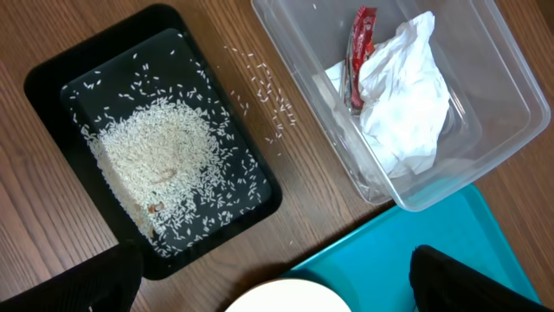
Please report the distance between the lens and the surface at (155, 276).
about 32.7 cm

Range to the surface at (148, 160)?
about 34.5 cm

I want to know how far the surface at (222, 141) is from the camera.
about 35.4 cm

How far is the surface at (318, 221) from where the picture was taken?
about 36.8 cm

